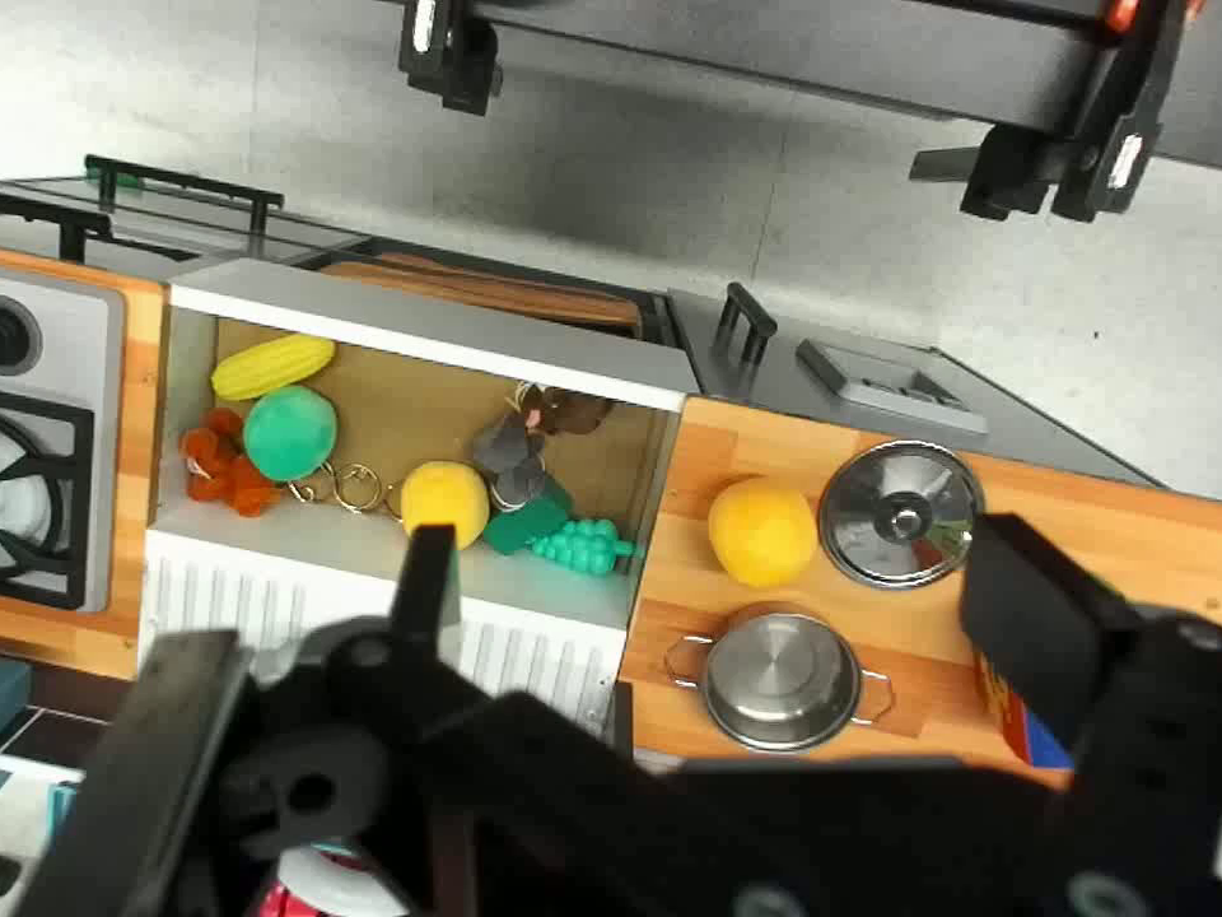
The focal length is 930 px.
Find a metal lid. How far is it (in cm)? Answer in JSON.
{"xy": [903, 516], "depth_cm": 56.2}
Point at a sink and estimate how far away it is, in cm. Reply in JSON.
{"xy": [463, 334], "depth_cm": 62.9}
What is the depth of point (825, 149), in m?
1.063
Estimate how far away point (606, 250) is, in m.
1.122
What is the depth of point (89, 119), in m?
1.140
